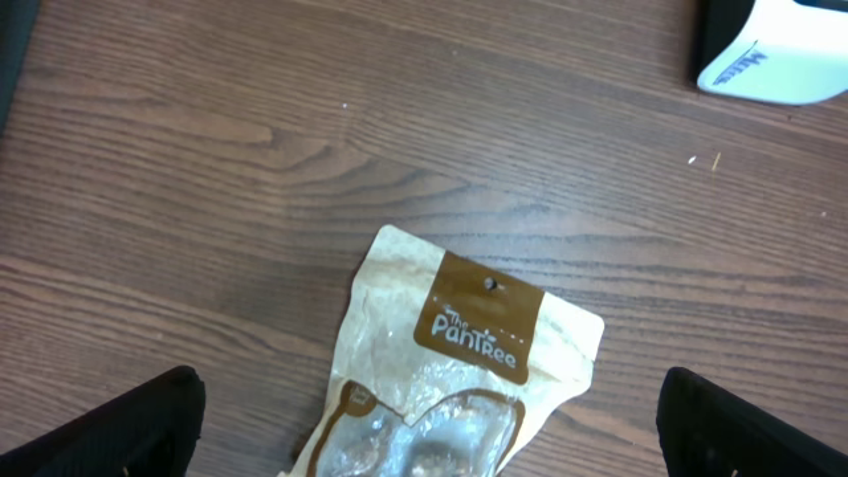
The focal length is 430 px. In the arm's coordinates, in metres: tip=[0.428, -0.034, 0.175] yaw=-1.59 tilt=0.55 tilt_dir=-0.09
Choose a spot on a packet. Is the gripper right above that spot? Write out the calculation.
Packet: pixel (467, 350)
Going straight down, the gripper lands at: (411, 318)
Gap right in the picture ≈ 0.034 m
Gap up in the picture ≈ -0.018 m
Picture right, in the arm's axes = (cos(yaw), sin(yaw)) = (cos(-1.59), sin(-1.59)) = (-0.019, -1.000)
Picture up, in the arm's axes = (-sin(yaw), cos(yaw)) = (1.000, -0.019)
Move = gap right × picture right + gap up × picture up = 0.034 × (-0.019, -1.000) + (-0.018) × (1.000, -0.019) = (-0.019, -0.034) m
New position = tip + move = (0.428, -0.034) + (-0.019, -0.034) = (0.409, -0.068) m
Length of the move = √((-0.019)² + (-0.034)²) = 0.039 m
Lined up (within 0.02 m)? 0.039 ≥ 0.02, so no
